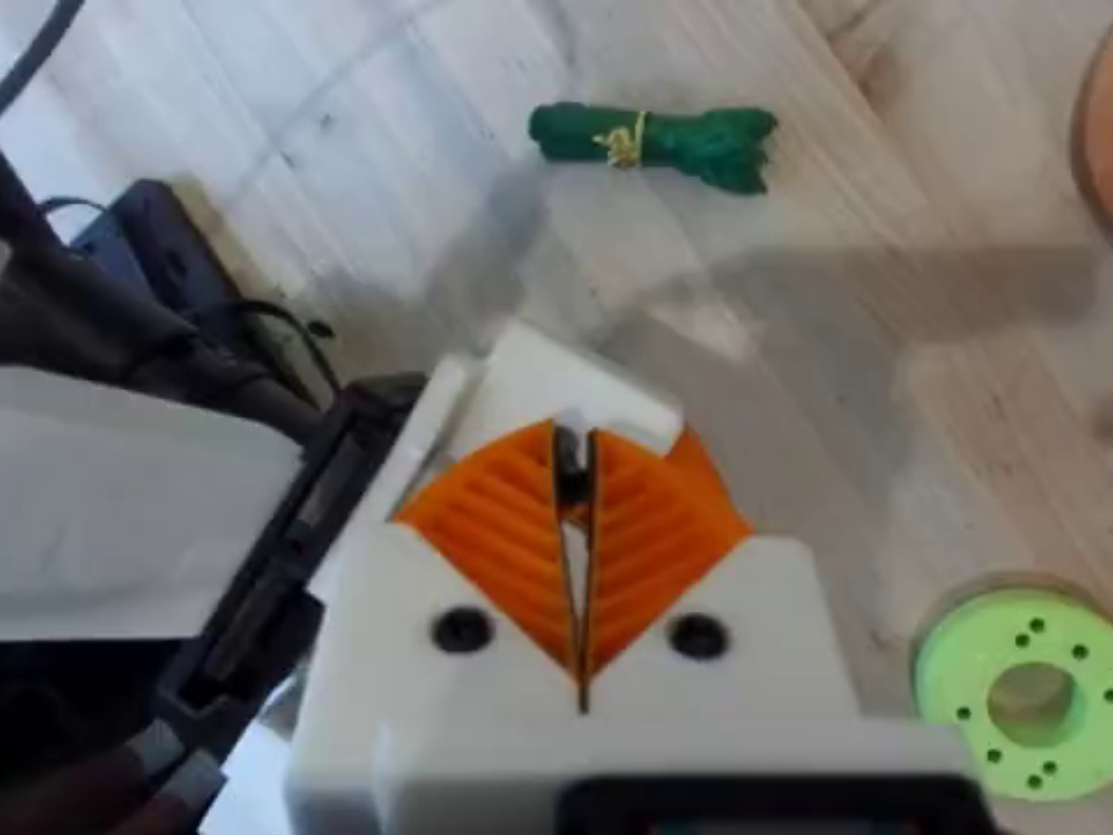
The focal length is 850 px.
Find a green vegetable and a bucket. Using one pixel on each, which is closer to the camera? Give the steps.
Green vegetable: at (650, 140), depth ≈ 35.6 cm
Bucket: at (1100, 172), depth ≈ 30.4 cm
Comparison: 30.4 < 35.6
Closer: bucket
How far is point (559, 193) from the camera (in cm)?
38.4
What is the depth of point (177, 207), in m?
0.435
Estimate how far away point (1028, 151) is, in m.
0.339
